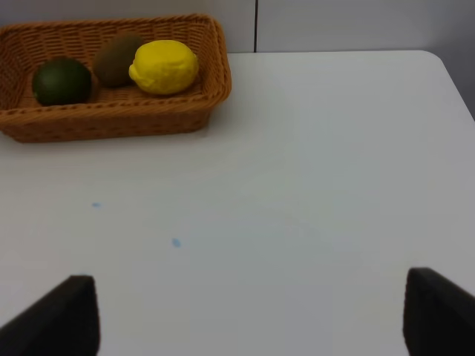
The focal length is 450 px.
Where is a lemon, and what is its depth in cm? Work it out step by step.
Location: (164, 68)
Edge pixels: (130, 67), (197, 67)
Size in pixels = 197 − 130 = 67 px
Physical size ≈ 8.3 cm
Distance from the camera = focal length × physical size / size in pixels = 450 × 8.3 / 67 = 55.7 cm
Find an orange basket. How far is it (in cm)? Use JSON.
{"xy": [124, 111], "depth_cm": 47.9}
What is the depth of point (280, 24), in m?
0.636
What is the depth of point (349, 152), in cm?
53.1
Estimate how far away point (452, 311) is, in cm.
10.2
